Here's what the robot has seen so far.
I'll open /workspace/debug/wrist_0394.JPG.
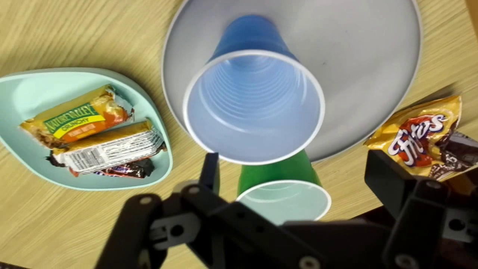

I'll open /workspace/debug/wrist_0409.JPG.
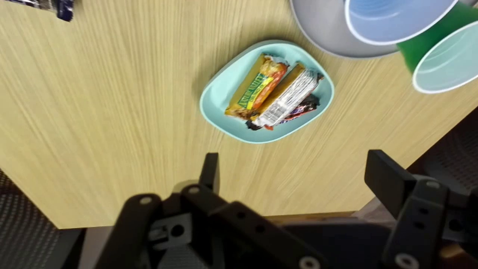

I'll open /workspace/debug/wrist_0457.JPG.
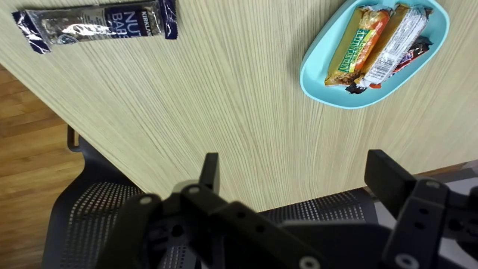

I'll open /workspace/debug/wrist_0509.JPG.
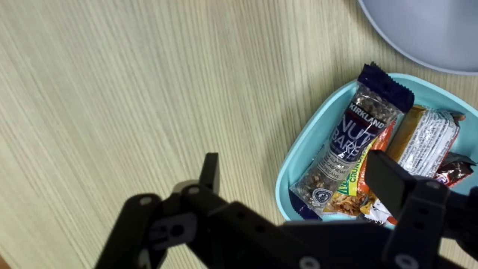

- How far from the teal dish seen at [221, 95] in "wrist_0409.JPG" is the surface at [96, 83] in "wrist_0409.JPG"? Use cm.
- 17.9 cm.
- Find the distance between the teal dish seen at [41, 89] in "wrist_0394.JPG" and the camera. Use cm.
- 29.7 cm.
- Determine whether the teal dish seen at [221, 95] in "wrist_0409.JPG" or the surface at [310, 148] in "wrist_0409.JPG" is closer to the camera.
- The teal dish seen at [221, 95] in "wrist_0409.JPG".
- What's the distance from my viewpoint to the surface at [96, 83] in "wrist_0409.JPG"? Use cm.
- 38.7 cm.
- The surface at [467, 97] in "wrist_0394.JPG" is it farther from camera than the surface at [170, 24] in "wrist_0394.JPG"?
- Yep.
